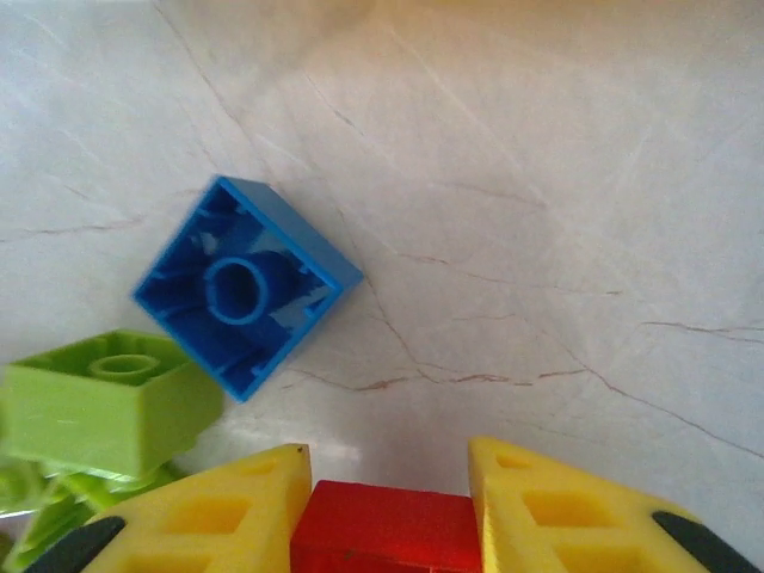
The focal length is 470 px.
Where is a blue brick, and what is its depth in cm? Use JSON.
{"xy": [236, 279], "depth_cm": 9.6}
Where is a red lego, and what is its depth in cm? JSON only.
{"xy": [356, 528], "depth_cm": 7.8}
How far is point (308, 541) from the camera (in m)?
0.075
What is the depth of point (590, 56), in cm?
9.1
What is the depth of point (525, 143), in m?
0.096
